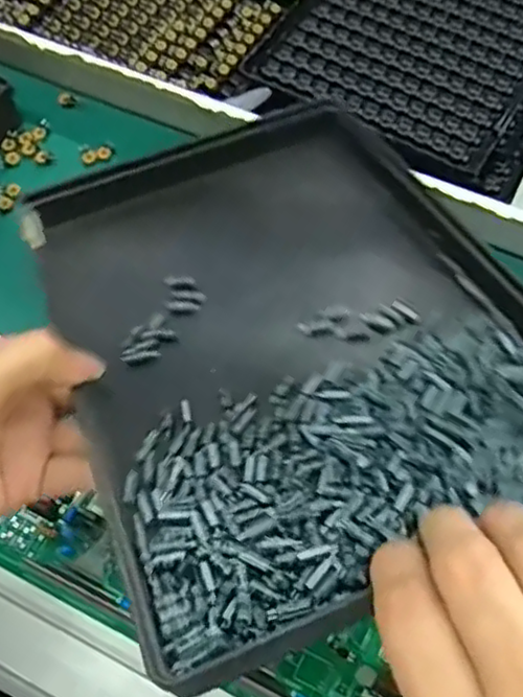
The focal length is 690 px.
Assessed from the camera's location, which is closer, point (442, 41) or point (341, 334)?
point (341, 334)

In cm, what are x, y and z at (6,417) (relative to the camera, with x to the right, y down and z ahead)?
(-11.1, 3.0, 30.5)

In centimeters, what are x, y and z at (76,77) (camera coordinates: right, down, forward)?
(-12.5, -18.3, 47.8)

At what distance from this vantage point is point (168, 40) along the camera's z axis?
2.064 ft

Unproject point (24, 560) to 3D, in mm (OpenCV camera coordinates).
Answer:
(-130, 117, 380)

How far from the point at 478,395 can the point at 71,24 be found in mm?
545

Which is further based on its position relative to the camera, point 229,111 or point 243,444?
point 229,111

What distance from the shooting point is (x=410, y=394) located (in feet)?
0.935

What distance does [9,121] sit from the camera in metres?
0.488

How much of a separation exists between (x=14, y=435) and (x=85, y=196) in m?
0.163

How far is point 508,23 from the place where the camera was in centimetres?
60.3

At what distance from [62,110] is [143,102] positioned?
0.255 ft

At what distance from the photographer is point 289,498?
0.257 m

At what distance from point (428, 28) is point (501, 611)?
1.848ft

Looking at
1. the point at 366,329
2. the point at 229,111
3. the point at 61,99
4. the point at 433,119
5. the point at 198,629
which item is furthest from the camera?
the point at 433,119

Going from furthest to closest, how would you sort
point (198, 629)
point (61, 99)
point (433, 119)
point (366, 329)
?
point (433, 119) → point (61, 99) → point (366, 329) → point (198, 629)

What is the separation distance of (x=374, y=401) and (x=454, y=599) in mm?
121

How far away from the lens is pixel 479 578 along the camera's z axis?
0.167m

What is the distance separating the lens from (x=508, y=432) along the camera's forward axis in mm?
264

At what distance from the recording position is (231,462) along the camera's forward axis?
27.4 centimetres

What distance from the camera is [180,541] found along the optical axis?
249mm

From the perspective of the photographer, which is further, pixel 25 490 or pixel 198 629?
pixel 25 490

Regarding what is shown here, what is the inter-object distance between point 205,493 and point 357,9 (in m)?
0.509
